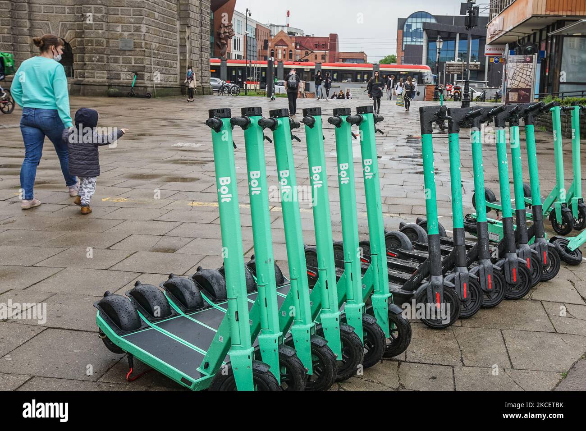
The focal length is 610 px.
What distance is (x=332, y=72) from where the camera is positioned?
195ft

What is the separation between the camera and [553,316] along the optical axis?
4.26m

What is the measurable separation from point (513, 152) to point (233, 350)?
2899mm

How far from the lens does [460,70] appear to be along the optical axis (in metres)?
55.8

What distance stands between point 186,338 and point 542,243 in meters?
2.98

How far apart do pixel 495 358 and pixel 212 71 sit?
62.6 m

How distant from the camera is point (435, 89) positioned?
47281 mm

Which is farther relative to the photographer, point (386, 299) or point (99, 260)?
point (99, 260)

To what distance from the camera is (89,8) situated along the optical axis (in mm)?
29422

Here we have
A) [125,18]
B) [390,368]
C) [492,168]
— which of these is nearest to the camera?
[390,368]

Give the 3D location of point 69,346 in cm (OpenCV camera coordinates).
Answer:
(-131, 77, 358)

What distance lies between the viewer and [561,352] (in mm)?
3674

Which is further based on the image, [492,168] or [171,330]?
[492,168]

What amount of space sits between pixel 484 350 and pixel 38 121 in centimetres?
542

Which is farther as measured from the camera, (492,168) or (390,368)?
(492,168)

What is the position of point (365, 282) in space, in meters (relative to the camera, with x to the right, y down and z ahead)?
(0.42, 0.39, 3.57)

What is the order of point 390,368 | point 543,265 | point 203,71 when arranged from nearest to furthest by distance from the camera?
point 390,368, point 543,265, point 203,71

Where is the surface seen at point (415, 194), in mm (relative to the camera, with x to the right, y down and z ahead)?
(1730, -289, 8578)

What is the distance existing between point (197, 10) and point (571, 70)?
22128 mm

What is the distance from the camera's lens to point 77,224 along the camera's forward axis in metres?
6.57

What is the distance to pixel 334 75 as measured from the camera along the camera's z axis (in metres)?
59.6

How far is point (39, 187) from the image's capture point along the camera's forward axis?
8516mm

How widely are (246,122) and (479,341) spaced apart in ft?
7.07
